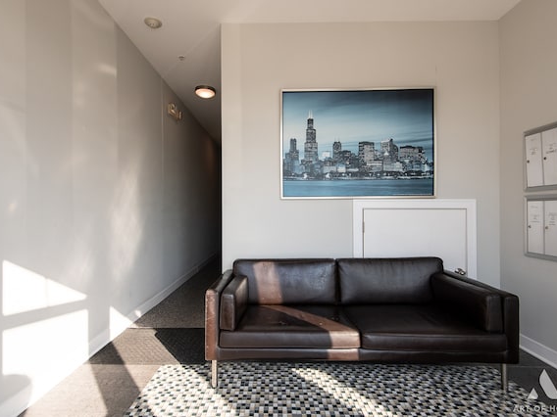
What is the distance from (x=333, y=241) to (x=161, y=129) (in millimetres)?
2729

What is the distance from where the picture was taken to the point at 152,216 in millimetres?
3345

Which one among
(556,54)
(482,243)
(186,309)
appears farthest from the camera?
(186,309)

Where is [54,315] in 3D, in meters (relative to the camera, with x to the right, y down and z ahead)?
(-1.54, 0.74, 1.81)

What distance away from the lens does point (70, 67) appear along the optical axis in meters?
1.99

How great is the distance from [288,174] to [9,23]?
2.11 metres

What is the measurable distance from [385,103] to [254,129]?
4.15ft

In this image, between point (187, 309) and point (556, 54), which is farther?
point (187, 309)

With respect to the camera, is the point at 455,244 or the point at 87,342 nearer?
the point at 87,342

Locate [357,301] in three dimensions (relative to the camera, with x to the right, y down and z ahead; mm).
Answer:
(656, 775, 2277)

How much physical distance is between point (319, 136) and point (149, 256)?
96.0 inches

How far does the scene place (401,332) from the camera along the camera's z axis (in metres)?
1.77

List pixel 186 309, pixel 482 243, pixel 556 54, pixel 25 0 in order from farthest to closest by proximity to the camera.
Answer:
1. pixel 186 309
2. pixel 482 243
3. pixel 556 54
4. pixel 25 0

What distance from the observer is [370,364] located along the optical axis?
82.5 inches

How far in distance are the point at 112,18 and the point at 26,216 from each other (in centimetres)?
203

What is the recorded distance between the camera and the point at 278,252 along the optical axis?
2.60m

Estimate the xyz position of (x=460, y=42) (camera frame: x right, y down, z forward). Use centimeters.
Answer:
(172, -158, 262)

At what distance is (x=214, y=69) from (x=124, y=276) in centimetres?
266

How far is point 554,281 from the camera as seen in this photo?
212cm

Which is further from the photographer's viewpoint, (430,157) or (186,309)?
(186,309)

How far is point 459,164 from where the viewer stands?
8.57 ft

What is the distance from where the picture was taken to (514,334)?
1748mm

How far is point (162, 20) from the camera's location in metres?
2.51
